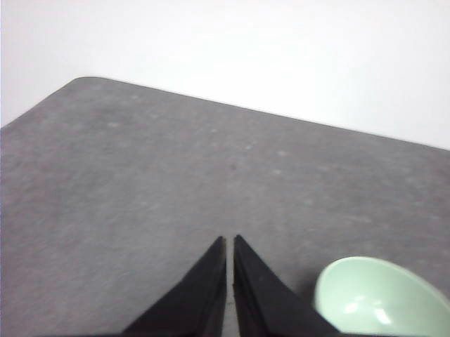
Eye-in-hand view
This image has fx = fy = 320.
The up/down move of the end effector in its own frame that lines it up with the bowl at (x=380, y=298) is 16 cm down.
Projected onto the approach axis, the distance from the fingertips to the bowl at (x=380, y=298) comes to 15 cm.
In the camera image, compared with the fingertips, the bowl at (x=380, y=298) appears lower.
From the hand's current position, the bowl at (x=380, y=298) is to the right.
